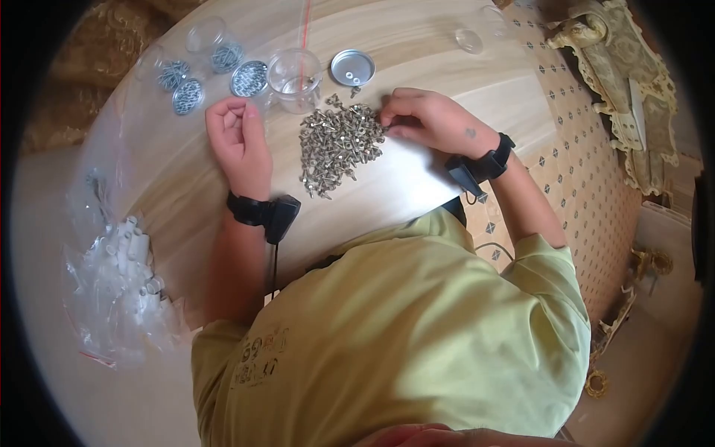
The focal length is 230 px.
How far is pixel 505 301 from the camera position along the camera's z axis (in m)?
0.17

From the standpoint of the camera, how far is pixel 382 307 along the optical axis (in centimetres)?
19.6

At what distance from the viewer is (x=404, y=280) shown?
21.3 cm

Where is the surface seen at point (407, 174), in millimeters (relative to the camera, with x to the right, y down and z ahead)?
(73, -84, 340)

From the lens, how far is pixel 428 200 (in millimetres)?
357

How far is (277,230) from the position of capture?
31.1cm

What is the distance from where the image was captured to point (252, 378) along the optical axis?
17.1 cm

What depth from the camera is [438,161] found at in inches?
13.44

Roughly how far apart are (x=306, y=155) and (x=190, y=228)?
9.52 inches

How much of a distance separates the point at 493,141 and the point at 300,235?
1.015 feet

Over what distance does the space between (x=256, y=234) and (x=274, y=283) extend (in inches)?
3.48

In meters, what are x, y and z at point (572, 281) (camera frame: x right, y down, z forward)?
(0.287, 0.070, 0.201)

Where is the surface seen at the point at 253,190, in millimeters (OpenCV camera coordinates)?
(-135, -49, 266)

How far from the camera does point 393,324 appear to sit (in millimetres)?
179

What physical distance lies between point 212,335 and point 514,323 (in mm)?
376

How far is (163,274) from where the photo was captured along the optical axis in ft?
1.07

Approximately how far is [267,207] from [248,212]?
0.03 metres

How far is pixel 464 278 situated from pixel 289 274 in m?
0.28
